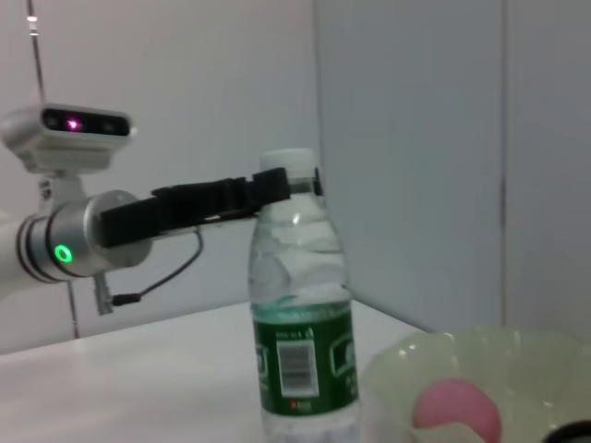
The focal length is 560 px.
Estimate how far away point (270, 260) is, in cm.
35.0
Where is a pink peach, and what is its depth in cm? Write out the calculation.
Pixel: (457, 413)
Opposite edges: (418, 399), (500, 416)
Size in pixels = sqrt((500 - 418)^2 + (416 - 399)^2) = 84 px
Physical size ≈ 6.2 cm
Depth = focal length * physical size / size in pixels = 560 * 6.2 / 84 = 41.3 cm
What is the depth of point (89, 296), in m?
0.80
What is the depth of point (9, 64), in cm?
70.2
